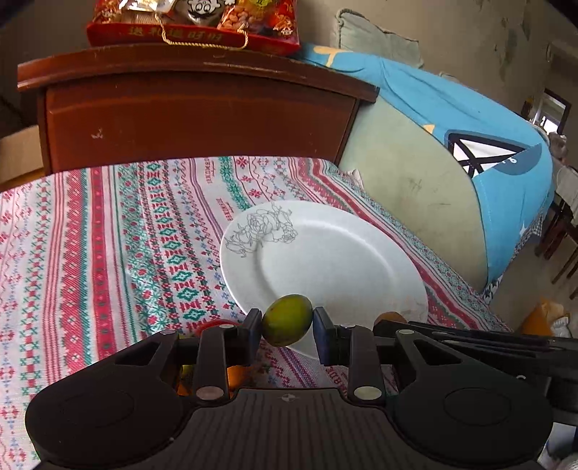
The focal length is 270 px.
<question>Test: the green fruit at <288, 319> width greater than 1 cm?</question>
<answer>Yep.</answer>
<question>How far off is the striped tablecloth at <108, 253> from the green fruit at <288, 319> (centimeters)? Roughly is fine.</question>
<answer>17 cm.</answer>
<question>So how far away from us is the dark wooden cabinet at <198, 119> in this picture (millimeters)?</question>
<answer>277 mm.</answer>
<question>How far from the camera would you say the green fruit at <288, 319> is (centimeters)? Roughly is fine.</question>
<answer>14 cm.</answer>
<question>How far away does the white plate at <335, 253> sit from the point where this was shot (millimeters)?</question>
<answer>276 mm.</answer>
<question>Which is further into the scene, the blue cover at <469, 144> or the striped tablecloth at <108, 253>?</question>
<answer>The blue cover.</answer>
